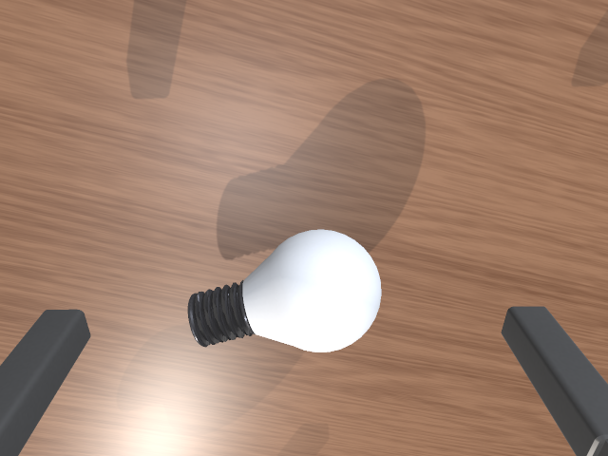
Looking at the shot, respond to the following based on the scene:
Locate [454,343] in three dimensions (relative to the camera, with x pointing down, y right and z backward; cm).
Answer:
(4.3, 5.6, -16.1)

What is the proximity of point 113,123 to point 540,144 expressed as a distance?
0.13m

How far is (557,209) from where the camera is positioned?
139 mm

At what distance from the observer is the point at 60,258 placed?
140mm

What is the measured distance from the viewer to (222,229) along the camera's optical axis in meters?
0.14

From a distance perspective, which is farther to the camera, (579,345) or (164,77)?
(579,345)

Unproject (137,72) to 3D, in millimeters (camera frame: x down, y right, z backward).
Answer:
(-42, -46, -117)

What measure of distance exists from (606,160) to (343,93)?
8.5 cm

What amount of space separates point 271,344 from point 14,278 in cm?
8.9

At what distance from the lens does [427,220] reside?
139mm

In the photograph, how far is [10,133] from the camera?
0.12 metres

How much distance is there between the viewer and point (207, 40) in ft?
0.38

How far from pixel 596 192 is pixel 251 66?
0.374 ft

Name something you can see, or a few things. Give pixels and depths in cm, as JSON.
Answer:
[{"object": "bulb", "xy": [295, 296], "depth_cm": 11.1}]

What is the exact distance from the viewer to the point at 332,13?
113mm

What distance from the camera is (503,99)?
123 millimetres

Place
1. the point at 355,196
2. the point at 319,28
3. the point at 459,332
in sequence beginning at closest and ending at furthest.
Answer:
1. the point at 319,28
2. the point at 355,196
3. the point at 459,332

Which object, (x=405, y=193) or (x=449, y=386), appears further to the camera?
(x=449, y=386)
